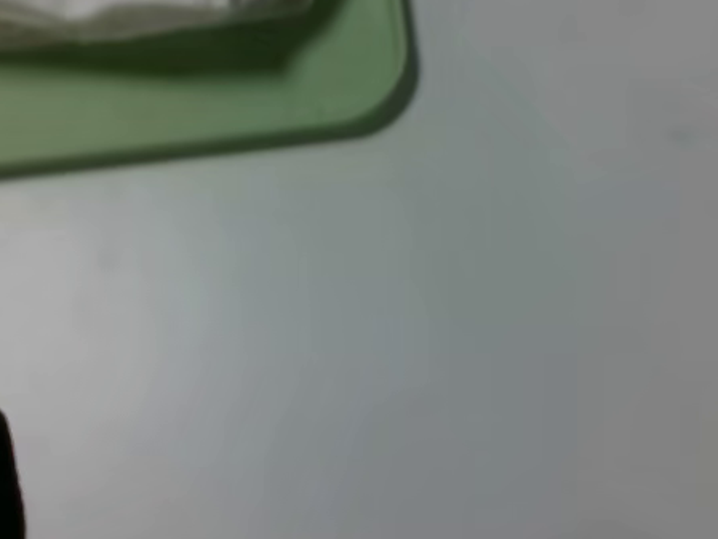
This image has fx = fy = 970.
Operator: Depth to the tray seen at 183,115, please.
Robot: Maybe 41.3 centimetres.
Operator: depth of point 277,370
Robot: Estimated at 39.3 centimetres.
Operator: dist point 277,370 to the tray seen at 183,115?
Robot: Approximately 11.5 centimetres.
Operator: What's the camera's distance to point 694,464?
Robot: About 38.3 centimetres from the camera.
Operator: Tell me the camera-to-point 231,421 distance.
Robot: About 39.0 centimetres.
